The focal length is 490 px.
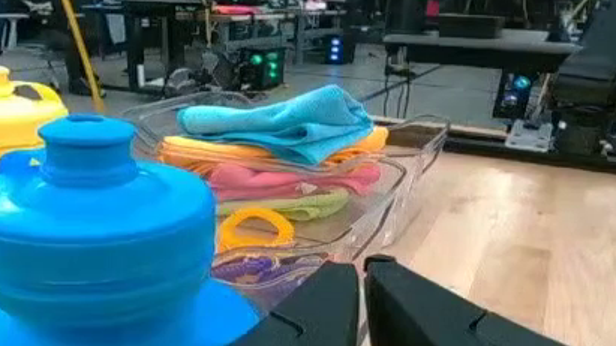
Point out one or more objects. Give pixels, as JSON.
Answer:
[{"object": "blue bottle", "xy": [86, 250]}]

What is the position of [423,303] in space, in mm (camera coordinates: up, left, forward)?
(-21, -18, 76)

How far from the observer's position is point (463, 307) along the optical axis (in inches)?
2.91

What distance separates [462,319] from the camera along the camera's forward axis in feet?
0.227

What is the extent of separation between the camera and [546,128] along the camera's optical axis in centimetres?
63.9

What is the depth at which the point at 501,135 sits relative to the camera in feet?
2.102

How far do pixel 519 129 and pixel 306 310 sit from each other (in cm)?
63.6

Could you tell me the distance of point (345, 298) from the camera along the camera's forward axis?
0.261 ft

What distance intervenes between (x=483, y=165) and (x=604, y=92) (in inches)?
5.78

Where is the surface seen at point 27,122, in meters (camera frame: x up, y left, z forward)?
(0.021, 0.114, 0.195)

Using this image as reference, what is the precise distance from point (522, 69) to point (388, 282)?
636 mm

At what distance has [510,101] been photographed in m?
0.652

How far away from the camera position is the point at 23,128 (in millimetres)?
194

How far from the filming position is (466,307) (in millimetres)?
74
